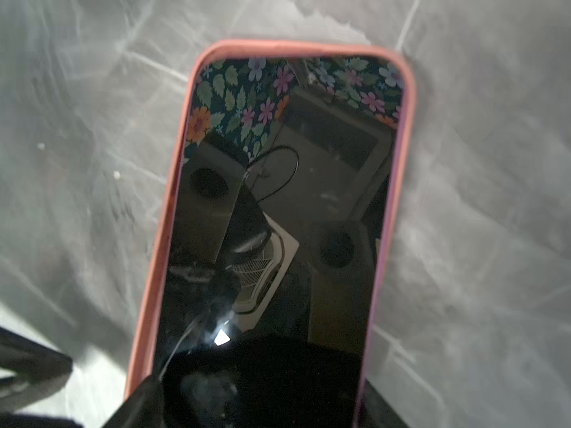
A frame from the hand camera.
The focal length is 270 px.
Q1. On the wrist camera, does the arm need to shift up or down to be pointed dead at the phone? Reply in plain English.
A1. Up, as the camera sees it.

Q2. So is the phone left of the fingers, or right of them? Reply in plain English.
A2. I'm going with right.

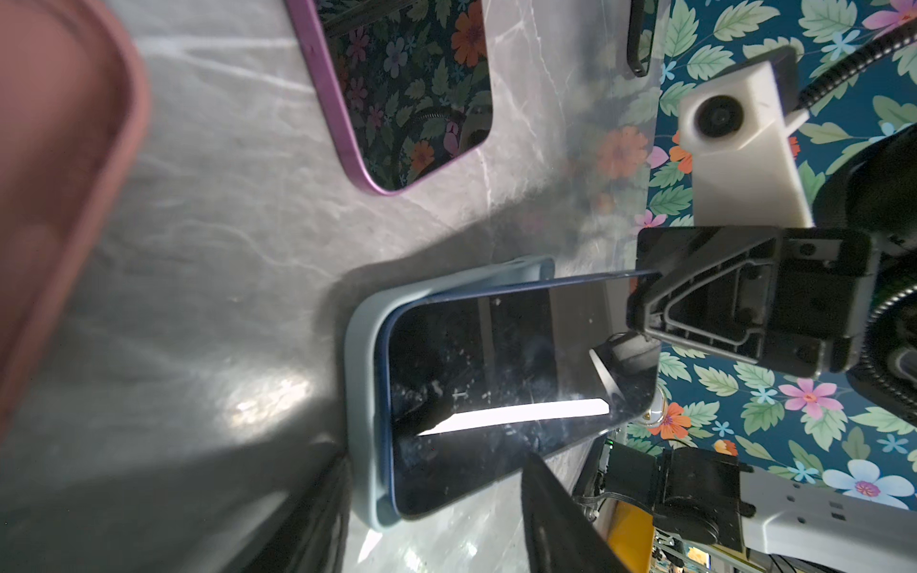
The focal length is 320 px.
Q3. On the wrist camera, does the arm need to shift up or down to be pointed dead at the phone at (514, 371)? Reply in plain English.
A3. Up, as the camera sees it.

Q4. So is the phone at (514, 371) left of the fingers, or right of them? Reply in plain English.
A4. I'm going with right.

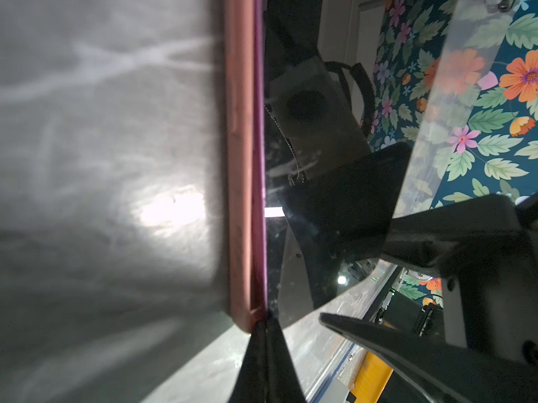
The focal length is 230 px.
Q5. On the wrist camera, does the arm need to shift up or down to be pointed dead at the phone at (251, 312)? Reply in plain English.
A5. Up, as the camera sees it.

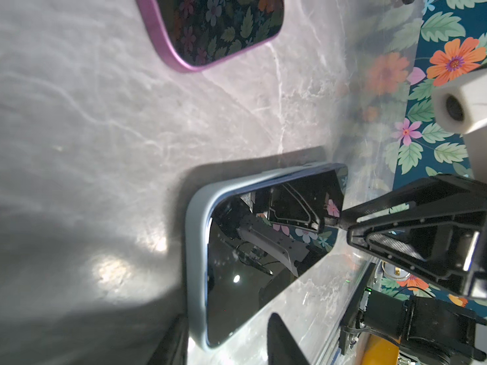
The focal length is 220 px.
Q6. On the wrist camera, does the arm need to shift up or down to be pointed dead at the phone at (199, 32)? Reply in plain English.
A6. Up, as the camera sees it.

